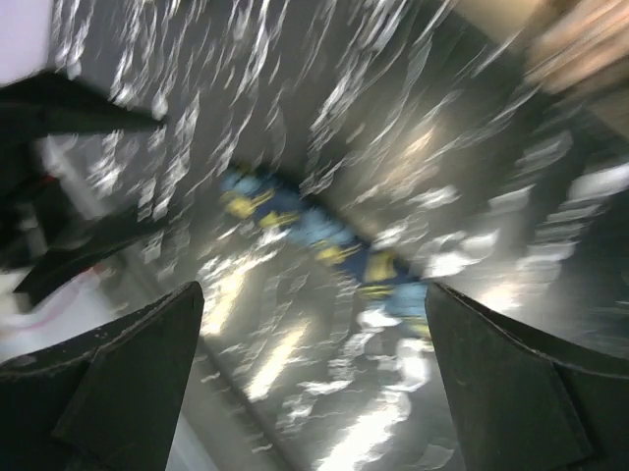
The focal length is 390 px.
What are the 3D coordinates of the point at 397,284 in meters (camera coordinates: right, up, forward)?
(0.060, -0.034, 0.293)

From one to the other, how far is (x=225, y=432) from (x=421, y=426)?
258mm

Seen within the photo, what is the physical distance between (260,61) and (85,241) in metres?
0.213

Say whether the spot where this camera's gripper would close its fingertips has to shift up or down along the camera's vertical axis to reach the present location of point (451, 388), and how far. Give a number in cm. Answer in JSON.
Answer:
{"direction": "down", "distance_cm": 2.7}

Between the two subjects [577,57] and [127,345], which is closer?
[127,345]

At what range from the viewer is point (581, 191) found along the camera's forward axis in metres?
0.218

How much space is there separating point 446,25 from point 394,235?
146 mm

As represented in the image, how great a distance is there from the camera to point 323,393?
0.357 meters

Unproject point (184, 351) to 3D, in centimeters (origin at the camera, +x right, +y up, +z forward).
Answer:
(-4.4, -3.7, 12.6)

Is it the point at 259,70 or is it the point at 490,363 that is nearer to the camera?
the point at 490,363

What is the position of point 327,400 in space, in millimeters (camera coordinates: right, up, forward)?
(9, -149, 355)

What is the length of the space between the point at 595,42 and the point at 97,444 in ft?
0.733

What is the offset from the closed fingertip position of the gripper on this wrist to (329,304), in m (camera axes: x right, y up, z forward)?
(0.012, -0.038, 0.189)

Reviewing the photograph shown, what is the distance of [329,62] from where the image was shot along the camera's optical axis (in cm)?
30.3

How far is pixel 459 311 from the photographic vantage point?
0.370ft

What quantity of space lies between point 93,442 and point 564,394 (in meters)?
0.089

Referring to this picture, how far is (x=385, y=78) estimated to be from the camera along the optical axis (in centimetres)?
27.8

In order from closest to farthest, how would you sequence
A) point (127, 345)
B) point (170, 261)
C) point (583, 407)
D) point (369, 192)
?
point (583, 407) < point (127, 345) < point (369, 192) < point (170, 261)

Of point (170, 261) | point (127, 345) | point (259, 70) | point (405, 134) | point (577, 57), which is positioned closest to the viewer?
point (127, 345)

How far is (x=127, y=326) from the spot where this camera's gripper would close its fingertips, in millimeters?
70

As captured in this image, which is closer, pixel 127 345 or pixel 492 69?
pixel 127 345

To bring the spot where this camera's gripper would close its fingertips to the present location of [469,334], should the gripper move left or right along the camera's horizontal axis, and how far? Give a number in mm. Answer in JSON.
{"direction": "right", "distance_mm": 43}

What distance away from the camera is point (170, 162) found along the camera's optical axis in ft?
1.467

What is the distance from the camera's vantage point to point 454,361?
11.7cm

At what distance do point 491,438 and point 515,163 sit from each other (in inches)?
7.47

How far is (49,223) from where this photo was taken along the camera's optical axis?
0.934ft

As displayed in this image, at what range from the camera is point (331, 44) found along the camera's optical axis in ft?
0.983
